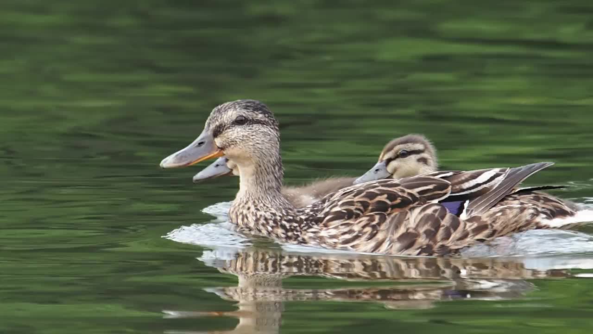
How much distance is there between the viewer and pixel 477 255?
388 inches

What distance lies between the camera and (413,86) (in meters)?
16.7

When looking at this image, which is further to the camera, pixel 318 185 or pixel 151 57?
pixel 151 57

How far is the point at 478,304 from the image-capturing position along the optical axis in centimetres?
825

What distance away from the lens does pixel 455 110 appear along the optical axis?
15.3 meters

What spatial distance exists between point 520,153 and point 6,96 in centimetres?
639

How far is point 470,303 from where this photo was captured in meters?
8.28

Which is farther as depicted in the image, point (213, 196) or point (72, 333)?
point (213, 196)

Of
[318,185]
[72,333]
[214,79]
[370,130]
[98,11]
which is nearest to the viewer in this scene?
[72,333]

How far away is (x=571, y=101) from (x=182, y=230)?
637 cm

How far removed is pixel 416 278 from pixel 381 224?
1.08 m

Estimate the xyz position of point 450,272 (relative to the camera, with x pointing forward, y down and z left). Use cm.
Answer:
(928, 66, -97)

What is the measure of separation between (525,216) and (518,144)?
10.7ft

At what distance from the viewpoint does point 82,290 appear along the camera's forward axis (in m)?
8.73

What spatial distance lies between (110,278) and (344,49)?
10.5 m

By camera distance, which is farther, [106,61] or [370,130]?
[106,61]

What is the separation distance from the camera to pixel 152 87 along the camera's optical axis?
56.1 ft

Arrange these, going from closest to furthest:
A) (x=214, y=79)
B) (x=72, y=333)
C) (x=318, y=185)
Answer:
1. (x=72, y=333)
2. (x=318, y=185)
3. (x=214, y=79)

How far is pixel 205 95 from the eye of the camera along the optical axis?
16.7m

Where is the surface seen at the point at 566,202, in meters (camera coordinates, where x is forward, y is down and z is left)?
(10.71, 0.25, -1.96)

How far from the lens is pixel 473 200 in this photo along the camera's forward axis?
10.2 meters

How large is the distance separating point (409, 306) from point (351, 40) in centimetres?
1192

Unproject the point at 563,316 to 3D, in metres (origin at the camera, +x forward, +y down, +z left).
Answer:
(7.93, 0.80, -1.43)
